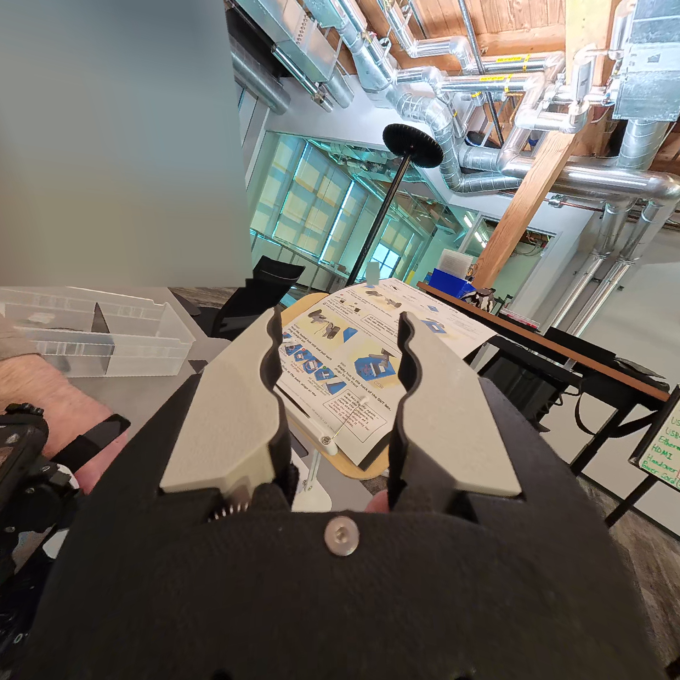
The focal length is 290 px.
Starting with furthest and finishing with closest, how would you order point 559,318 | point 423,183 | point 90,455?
point 423,183, point 559,318, point 90,455

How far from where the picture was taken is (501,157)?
2.64m

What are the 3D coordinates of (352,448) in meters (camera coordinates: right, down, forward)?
(0.017, 0.144, 0.379)

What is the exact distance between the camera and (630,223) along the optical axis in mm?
2799

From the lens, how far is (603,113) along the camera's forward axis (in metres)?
2.21

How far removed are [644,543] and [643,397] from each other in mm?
2685

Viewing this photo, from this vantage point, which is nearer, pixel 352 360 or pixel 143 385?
pixel 352 360

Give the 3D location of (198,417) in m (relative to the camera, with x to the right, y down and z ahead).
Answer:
(-0.038, 0.021, 0.076)

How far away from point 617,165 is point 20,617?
11.721 feet

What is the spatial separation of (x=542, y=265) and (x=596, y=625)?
4.12 metres

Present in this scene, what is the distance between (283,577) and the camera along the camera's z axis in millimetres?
45

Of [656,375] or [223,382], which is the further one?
[656,375]

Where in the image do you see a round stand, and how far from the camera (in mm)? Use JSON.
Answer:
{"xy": [414, 146], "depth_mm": 1722}

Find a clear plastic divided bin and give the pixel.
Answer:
(92, 331)

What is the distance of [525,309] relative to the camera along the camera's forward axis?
3443 millimetres

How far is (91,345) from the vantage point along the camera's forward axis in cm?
51.1

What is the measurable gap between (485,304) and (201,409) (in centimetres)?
166.4

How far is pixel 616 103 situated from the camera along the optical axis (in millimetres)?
1708

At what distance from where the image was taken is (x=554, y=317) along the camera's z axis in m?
3.57
